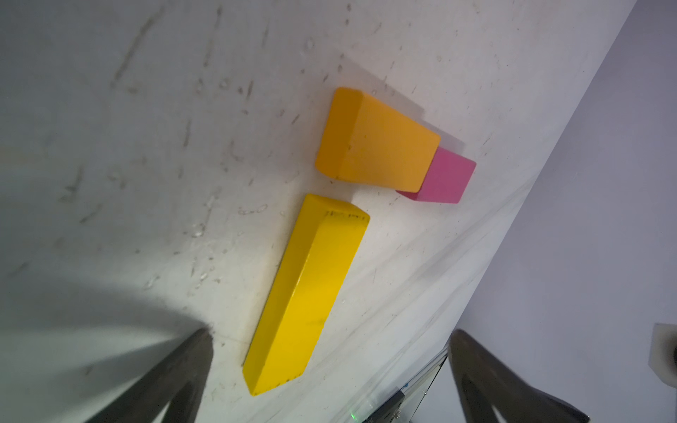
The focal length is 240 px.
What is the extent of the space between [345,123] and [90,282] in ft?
0.28

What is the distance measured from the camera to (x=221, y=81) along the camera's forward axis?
6.4cm

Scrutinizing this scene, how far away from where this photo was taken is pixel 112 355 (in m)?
0.08

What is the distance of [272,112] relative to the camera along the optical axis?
76mm

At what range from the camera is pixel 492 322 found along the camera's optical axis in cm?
46.8

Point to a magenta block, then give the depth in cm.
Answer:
(445, 175), 13.7 cm

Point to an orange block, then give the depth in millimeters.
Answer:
[381,146], 92 millimeters

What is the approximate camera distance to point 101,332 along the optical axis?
7.2 cm

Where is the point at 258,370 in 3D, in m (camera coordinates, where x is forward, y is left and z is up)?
(0.108, 0.034, -0.069)

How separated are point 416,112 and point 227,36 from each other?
9.2cm

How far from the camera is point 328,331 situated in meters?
0.16

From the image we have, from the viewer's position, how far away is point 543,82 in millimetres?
220

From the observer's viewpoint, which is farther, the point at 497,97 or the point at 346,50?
the point at 497,97

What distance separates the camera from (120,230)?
6.4 cm

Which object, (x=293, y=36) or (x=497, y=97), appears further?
(x=497, y=97)

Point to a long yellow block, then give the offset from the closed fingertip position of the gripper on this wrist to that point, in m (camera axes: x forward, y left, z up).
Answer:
[307, 293], offset (0.009, 0.011, 0.016)

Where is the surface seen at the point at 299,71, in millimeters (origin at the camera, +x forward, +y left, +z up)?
(76, 11, 41)

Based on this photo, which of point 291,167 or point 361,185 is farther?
point 361,185

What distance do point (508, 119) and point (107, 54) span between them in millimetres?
253

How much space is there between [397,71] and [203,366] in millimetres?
134
